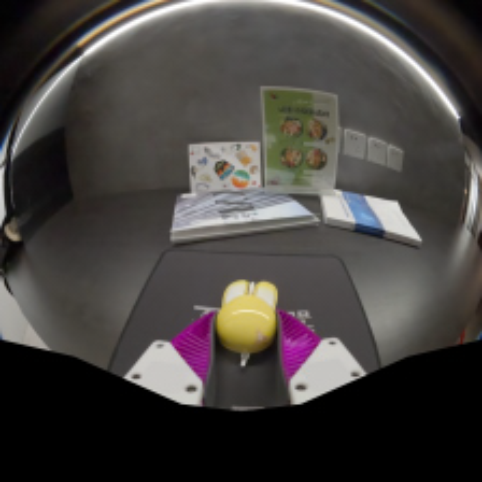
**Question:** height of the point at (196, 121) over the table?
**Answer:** around 21.9 centimetres

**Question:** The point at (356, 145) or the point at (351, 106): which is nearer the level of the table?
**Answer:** the point at (356, 145)

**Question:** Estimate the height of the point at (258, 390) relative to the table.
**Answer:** around 0.0 centimetres

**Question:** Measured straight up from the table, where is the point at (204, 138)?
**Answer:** around 16.1 centimetres

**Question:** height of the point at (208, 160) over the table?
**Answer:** around 9.5 centimetres

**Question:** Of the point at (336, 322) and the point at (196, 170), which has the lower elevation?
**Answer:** the point at (336, 322)

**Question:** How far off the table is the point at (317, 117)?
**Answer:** around 24.3 centimetres

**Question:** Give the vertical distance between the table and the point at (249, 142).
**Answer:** around 14.8 centimetres

